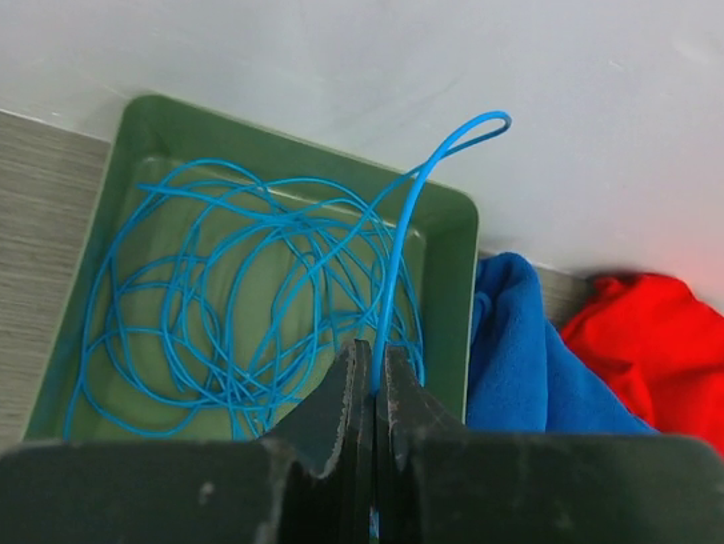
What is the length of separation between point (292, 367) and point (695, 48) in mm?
222

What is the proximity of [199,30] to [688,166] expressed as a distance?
0.212 metres

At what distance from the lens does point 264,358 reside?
27.8cm

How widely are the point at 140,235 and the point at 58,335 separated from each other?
3.09 inches

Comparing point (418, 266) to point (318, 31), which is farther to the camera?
point (418, 266)

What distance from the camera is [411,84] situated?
0.679ft

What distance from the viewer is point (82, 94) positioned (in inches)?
9.80

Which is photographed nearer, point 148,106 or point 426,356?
point 148,106

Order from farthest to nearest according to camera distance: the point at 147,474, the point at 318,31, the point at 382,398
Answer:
the point at 318,31 → the point at 382,398 → the point at 147,474

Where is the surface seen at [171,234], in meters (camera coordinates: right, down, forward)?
(-0.099, -0.020, 0.278)

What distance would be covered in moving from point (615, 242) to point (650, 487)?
314mm

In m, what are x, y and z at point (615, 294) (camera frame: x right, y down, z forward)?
(0.167, 0.015, 0.337)

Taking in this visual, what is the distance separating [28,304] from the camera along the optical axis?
0.253 m

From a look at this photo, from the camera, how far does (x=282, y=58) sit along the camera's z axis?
0.672ft

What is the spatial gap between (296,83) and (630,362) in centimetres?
24.2

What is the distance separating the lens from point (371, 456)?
0.286ft

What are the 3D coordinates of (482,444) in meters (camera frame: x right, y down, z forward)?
(0.008, 0.011, 0.033)

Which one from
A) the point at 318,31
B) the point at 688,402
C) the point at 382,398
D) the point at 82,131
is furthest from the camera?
the point at 688,402

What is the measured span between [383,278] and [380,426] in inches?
8.97

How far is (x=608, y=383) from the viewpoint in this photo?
0.972 ft

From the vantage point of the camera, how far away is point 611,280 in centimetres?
34.4

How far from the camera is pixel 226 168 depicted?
0.290 meters
